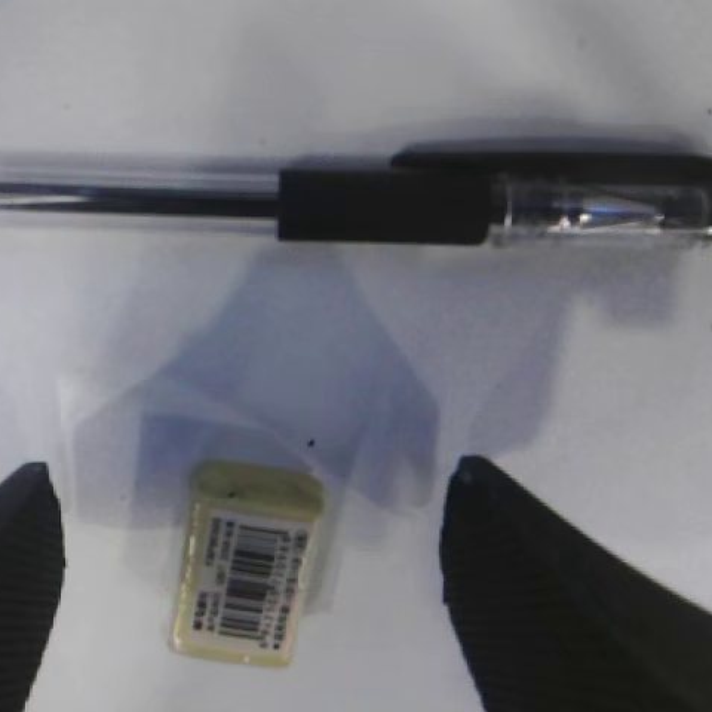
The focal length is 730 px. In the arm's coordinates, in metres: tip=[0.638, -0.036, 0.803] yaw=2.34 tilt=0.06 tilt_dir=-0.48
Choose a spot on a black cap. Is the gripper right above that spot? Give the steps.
Black cap: pixel (386, 205)
Spot straight below the gripper: (246, 479)
Offset right in the picture ~ 0.019 m
Offset up in the picture ~ 0.047 m
Picture right, in the arm's axes = (cos(yaw), sin(yaw)) = (cos(2.34), sin(2.34)) = (-0.696, 0.718)
Picture up, in the arm's axes = (-sin(yaw), cos(yaw)) = (-0.718, -0.696)
Move = offset right * picture right + offset up * picture up = 0.019 * (-0.696, 0.718) + 0.047 * (-0.718, -0.696) = (-0.047, -0.019) m
New position = tip + move = (0.638, -0.036) + (-0.047, -0.019) = (0.591, -0.055) m
Distance to move = sqrt((-0.047)**2 + (-0.019)**2) = 0.051 m
Lined up (within 0.02 m)? 0.051 >= 0.02, so no
